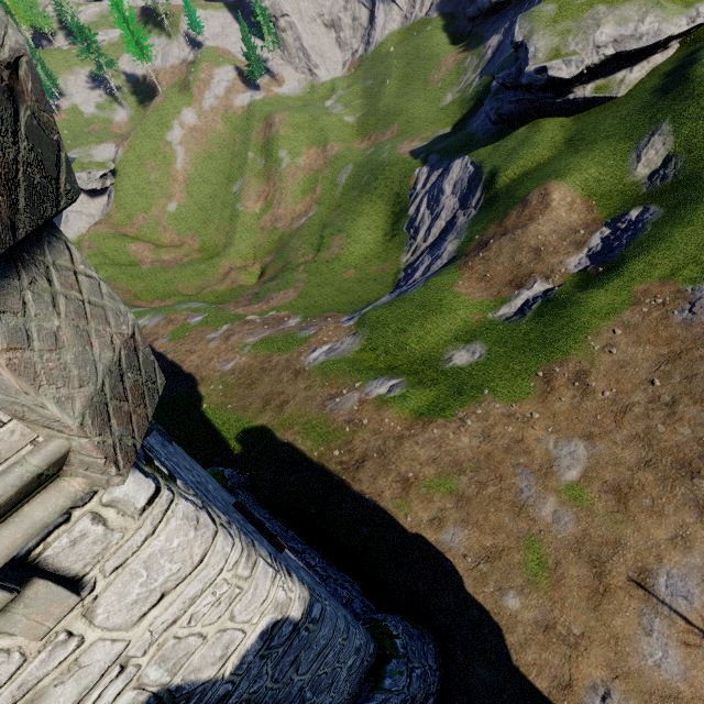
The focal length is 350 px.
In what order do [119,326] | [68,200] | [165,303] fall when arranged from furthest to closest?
[165,303] → [119,326] → [68,200]

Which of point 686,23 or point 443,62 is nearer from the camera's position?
point 686,23

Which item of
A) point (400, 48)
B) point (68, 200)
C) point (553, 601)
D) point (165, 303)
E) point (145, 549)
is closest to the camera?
point (68, 200)

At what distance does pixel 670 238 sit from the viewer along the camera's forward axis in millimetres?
18812

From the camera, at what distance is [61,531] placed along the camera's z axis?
2484 millimetres

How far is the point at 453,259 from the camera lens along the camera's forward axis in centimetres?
2984

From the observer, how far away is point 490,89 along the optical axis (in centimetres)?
4394

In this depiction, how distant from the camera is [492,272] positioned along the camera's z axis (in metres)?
25.7

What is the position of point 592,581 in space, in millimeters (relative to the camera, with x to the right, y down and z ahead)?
(8343, 7961, 12219)

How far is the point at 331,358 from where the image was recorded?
25.3m

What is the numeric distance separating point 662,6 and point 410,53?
43111 mm

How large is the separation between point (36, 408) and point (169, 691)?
413cm

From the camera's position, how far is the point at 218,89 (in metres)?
64.3

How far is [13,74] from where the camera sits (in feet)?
5.08

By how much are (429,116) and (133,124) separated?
5687 cm

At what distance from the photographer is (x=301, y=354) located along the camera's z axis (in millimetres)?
26656

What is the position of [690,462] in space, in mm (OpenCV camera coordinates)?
(12898, 4215, 13422)

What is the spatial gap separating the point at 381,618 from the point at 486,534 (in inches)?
217

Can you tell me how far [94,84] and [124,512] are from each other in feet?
322

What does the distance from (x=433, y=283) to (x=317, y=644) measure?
24142 millimetres

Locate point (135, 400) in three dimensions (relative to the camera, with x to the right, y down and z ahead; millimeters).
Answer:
(-1445, 327, 2354)

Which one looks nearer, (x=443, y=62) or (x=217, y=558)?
(x=217, y=558)

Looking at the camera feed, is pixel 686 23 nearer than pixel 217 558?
No
